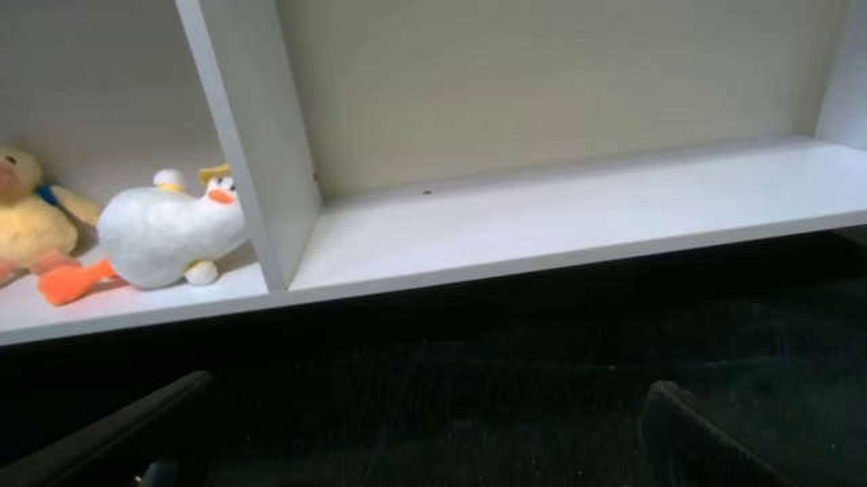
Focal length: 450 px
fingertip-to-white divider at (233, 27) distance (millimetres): 284
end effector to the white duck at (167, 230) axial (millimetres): 206
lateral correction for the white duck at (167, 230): left
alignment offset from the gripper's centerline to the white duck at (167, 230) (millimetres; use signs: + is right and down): [-192, 64]
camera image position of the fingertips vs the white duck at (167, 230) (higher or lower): lower
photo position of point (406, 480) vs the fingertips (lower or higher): lower
